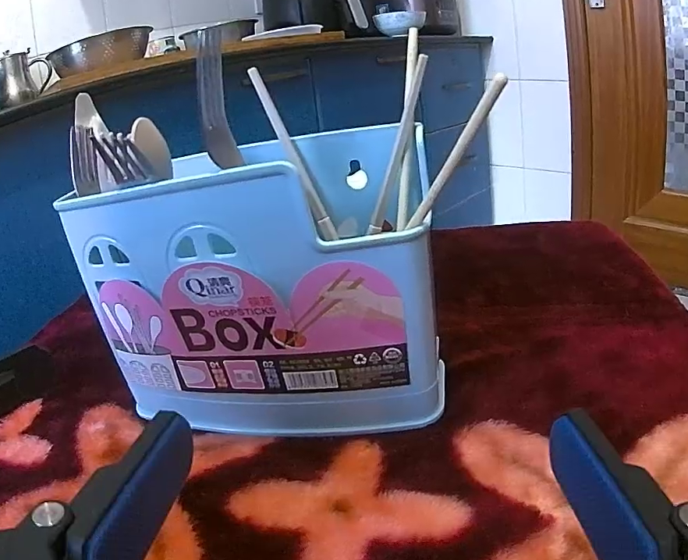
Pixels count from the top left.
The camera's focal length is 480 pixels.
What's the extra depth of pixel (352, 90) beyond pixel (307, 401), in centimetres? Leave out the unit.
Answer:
78.0
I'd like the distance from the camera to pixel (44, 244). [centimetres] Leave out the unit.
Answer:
61.0
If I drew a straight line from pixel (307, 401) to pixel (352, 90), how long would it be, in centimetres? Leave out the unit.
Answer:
92.0
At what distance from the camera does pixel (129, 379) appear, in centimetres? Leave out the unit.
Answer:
26.4
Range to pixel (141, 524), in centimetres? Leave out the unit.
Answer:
8.1
